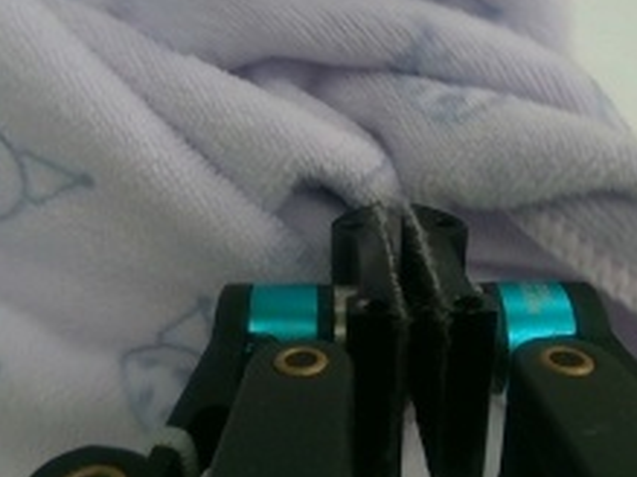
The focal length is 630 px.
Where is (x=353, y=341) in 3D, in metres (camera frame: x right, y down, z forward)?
(0.004, 0.013, 0.081)

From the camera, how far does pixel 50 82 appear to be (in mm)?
98

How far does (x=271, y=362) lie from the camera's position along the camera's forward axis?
2.79 inches

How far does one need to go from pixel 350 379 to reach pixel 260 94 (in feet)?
0.21

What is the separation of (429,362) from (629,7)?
21.6 centimetres

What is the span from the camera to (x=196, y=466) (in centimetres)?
6.5

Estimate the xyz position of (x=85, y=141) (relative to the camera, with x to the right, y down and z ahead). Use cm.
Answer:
(-3.6, -1.5, 9.9)

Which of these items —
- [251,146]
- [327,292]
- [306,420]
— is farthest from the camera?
[251,146]

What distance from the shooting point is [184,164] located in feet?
0.35

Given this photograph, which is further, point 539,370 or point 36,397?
point 36,397

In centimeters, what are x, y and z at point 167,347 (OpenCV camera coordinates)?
(-2.4, 1.7, 10.0)

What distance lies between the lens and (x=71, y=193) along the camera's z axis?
0.10m

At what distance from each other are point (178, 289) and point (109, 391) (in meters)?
0.02

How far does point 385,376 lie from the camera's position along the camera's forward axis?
0.08 metres

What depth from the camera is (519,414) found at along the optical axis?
71mm

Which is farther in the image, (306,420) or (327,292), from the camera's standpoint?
(327,292)

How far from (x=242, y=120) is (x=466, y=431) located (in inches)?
2.50

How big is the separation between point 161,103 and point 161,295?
0.03 meters

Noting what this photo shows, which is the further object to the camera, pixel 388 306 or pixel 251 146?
pixel 251 146

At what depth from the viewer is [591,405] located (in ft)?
0.21

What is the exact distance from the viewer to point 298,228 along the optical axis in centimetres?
11.5

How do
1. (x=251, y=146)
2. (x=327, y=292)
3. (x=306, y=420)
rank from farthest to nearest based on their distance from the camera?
1. (x=251, y=146)
2. (x=327, y=292)
3. (x=306, y=420)
